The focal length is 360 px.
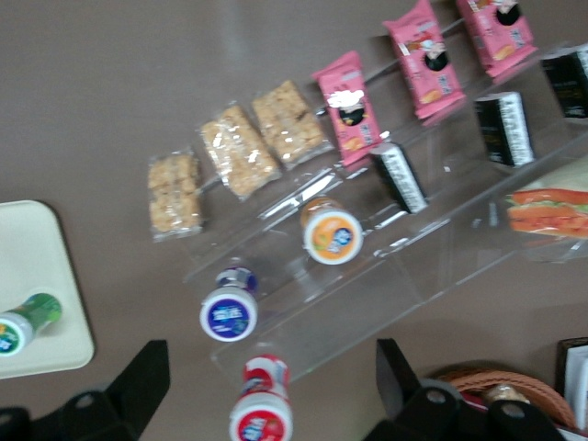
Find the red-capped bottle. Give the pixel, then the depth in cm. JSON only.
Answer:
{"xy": [260, 416], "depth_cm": 31.6}

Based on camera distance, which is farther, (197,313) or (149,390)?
(197,313)

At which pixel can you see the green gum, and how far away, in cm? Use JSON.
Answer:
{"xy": [20, 326], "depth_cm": 44.8}

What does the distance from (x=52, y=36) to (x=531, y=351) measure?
33.17 inches

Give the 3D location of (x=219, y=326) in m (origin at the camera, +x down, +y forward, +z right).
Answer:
(0.108, 0.360, -0.080)

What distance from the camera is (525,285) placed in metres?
0.552

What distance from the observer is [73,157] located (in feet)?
1.583

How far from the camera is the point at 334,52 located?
463 mm

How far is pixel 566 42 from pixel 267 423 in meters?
0.592

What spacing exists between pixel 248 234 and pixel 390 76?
0.958 feet

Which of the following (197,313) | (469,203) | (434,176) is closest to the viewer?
(469,203)

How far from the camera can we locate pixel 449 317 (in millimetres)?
559

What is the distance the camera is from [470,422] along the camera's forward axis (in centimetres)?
9.3

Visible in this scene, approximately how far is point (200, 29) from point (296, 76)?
0.445 ft

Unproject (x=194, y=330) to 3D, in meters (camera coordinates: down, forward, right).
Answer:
(0.169, 0.547, -0.161)

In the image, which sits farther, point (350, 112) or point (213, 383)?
point (213, 383)

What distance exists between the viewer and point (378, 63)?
46.7 centimetres

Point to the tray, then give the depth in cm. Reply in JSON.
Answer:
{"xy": [38, 265], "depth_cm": 51.4}

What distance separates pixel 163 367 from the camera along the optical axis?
0.134m

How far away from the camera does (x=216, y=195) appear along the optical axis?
1.641ft
